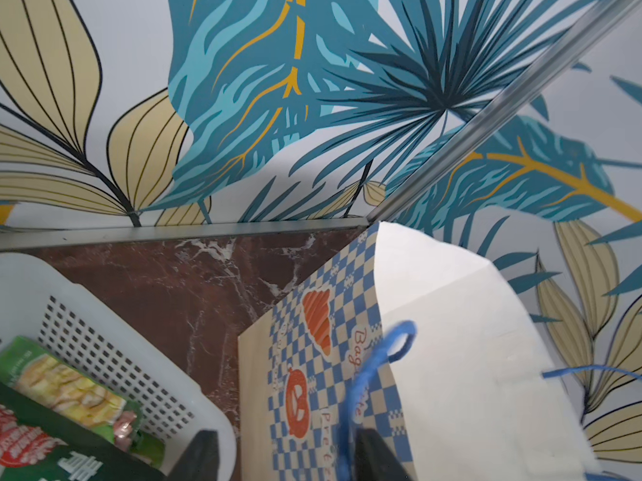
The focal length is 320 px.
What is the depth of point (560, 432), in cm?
27.0
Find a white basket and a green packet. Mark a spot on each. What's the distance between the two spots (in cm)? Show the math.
White basket: at (5, 297), depth ≈ 28.2 cm
Green packet: at (24, 367), depth ≈ 30.2 cm
Offset in the image plane ≈ 6.3 cm
Depth offset = 30.2 - 28.2 = 2.0 cm
Total distance = sqrt(offset in the image plane^2 + depth offset^2) = sqrt(6.3^2 + 2.0^2) = 6.6 cm
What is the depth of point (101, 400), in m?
0.29
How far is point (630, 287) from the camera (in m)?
0.46
